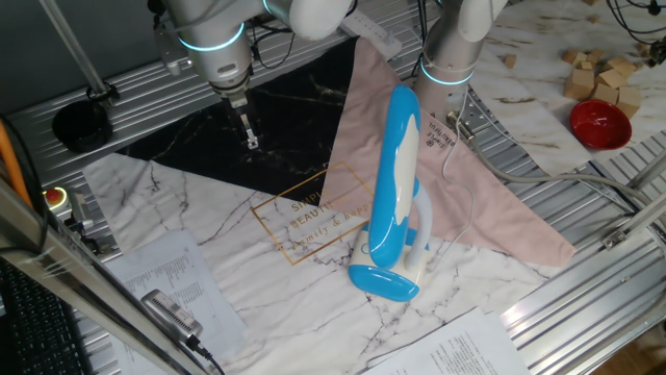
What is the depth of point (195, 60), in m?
0.733
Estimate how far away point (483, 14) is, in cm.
92.9
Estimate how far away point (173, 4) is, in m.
0.635
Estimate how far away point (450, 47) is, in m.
1.017
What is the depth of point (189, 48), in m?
0.716
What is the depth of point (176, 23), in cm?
66.8
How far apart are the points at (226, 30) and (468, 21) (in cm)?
49.6
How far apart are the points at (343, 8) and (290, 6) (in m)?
0.078
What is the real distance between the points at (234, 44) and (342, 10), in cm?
17.4
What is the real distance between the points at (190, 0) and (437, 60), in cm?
60.7
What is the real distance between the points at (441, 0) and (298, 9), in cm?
44.9
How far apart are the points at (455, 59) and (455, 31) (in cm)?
7.5
